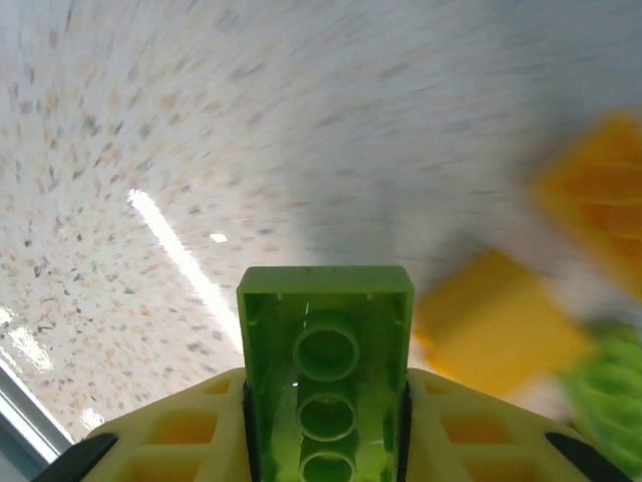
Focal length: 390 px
How much farther from the viewer is point (592, 241) than the light green lego at (326, 372)? -> 0.046 m
How do point (195, 368) and point (428, 125) compare, which is closer to the camera? -> Point (428, 125)
How far back from the lens is point (532, 105)? -> 0.129 m
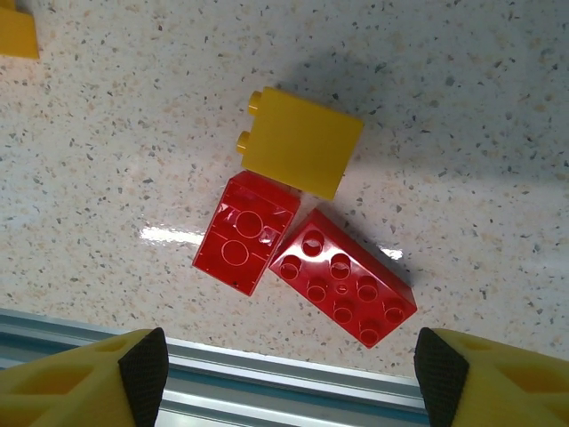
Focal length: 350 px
How much farther from the viewer is point (191, 269) than point (249, 173)? -> 0.037 m
How do the tipped yellow brick at (302, 140) and the short red brick at (244, 233) compare, which is closer to the camera? -> The tipped yellow brick
How far back from the lens is the long red brick at (342, 289)? -> 0.157 m
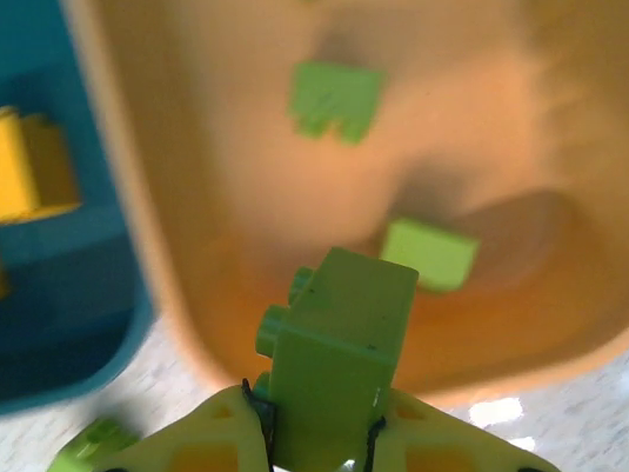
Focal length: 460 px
How much farther from the viewer is the teal tray at (42, 313) than the orange tray at (501, 113)? -> 0.032 m
How do the light green brick at (343, 361) and point (275, 108) compare, which is closer to the camera? -> The light green brick at (343, 361)
How far back from the lens is point (400, 276)? -> 0.088 m
